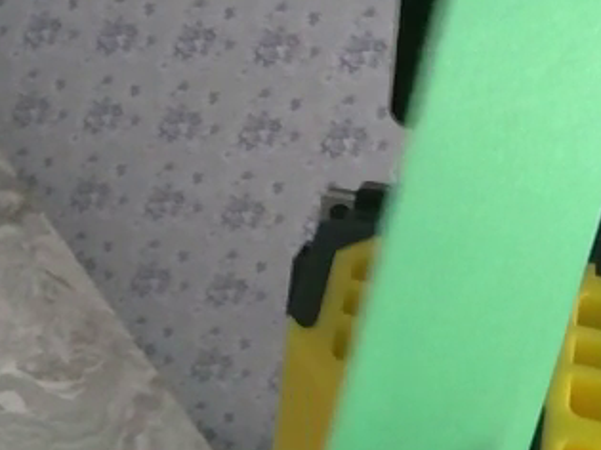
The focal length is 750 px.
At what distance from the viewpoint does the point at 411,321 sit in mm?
86

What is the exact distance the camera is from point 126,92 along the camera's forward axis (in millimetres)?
793

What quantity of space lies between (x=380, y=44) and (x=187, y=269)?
307 millimetres

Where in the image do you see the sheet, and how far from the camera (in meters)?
[538,159], 0.088 meters

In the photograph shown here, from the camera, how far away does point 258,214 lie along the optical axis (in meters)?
0.79

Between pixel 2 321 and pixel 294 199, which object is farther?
pixel 294 199

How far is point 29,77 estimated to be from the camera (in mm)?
807

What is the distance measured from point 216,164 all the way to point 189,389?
252 mm

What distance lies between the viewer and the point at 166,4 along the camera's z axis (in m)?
0.78

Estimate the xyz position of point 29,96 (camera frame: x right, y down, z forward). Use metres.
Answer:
(-0.302, -0.144, 0.810)

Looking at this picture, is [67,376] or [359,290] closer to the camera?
[359,290]

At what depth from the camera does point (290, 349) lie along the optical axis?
158mm

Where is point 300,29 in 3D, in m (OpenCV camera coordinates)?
(-0.001, -0.196, 0.758)

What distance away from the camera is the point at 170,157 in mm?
795

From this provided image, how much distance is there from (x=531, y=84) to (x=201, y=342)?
756mm

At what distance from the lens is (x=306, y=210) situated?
780mm

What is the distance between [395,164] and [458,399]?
2.228 feet

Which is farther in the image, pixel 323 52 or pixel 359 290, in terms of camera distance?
pixel 323 52
